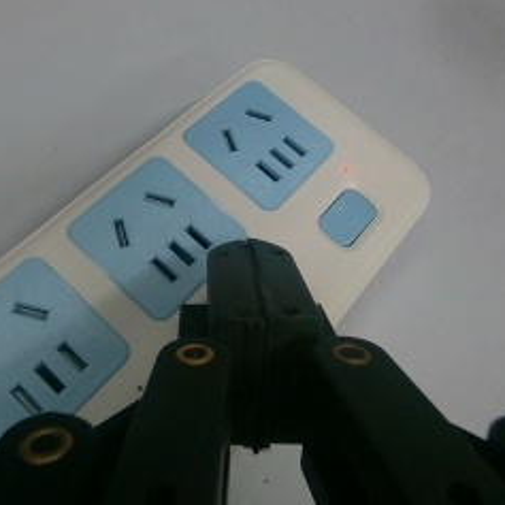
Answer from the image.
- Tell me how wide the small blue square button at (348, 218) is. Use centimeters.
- 1.2 centimeters
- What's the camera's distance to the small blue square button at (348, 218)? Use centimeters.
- 12.9 centimeters
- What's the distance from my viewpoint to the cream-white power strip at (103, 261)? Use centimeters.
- 11.2 centimeters
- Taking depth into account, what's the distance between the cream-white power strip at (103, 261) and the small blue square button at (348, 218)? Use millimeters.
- 68 millimeters
